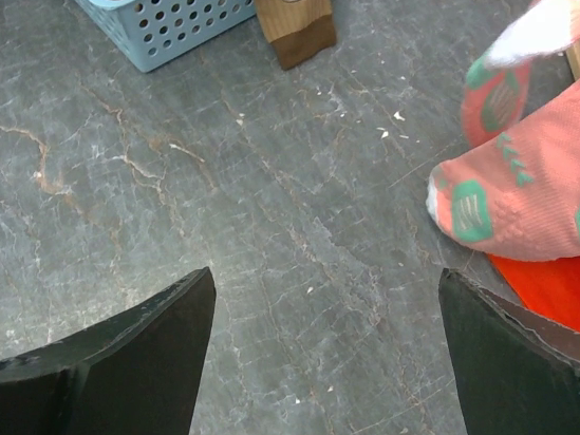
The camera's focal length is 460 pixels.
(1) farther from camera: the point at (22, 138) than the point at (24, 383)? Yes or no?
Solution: yes
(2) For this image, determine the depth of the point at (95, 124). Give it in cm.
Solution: 40.1 cm
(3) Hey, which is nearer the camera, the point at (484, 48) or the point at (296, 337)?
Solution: the point at (296, 337)
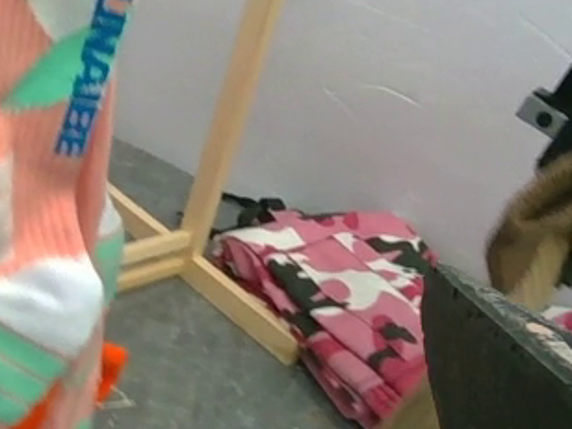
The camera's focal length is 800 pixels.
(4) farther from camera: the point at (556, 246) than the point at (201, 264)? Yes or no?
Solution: no
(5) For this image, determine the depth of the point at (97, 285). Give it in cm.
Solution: 34.9 cm
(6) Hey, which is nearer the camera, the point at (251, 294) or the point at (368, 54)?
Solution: the point at (251, 294)
